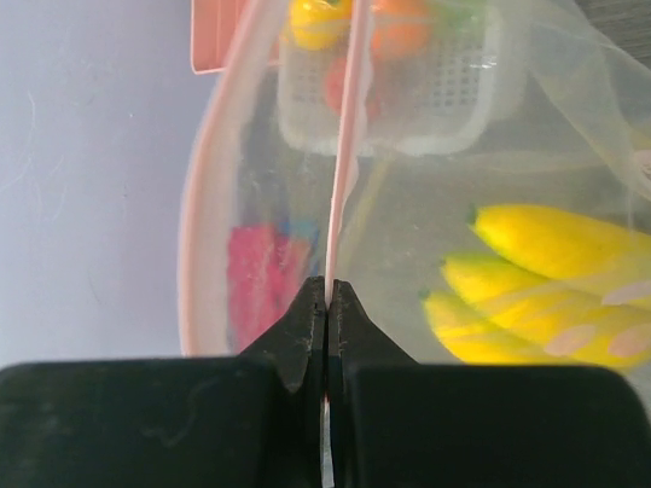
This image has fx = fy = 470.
> the depth at the spot at (474, 69) in inches?
12.8 inches
> What's the range from the camera to the spot at (77, 191) in inches?
29.0 inches
> In terms of distance from the camera, by what margin does the spot at (163, 106) exceed the spot at (647, 248) in inches?
19.7 inches
> How much distance separates the camera from the spot at (111, 75) in inches?
28.6 inches
> dist the spot at (166, 462) to the spot at (474, 69) in inches?
13.5 inches
> What's the spatial distance between the spot at (647, 248) and the spot at (163, 106) in inches?
28.4 inches
> how far behind the spot at (166, 462), depth-wise, is the spot at (67, 198) in inches?
27.5 inches
